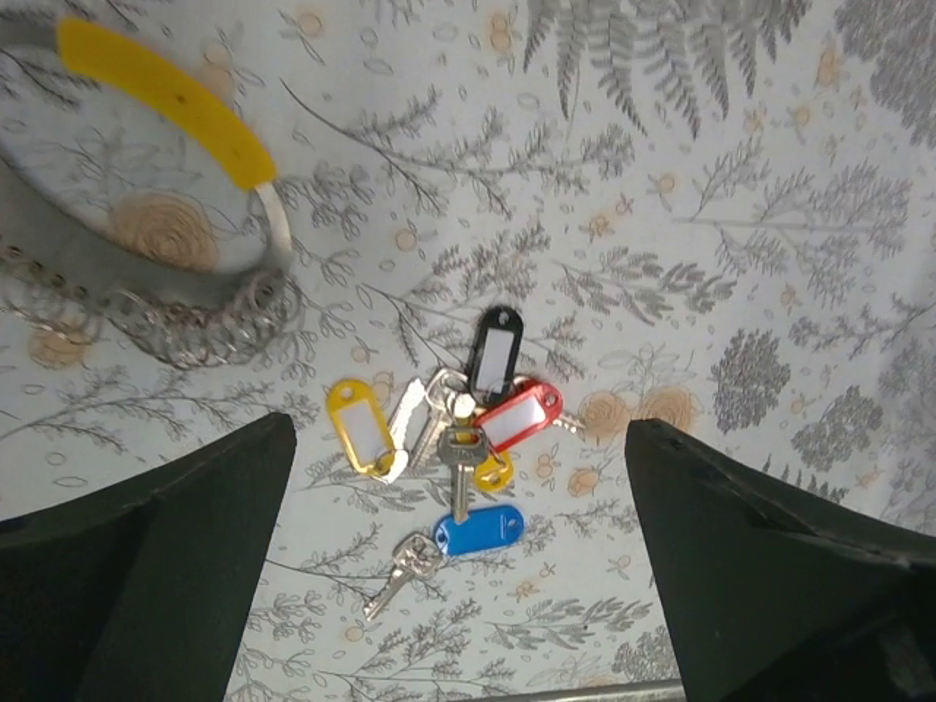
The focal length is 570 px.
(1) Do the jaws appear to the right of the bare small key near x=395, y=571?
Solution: Yes
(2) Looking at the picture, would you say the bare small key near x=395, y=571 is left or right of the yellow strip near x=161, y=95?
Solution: Right
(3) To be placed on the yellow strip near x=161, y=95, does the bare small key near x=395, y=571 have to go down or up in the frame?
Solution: Up
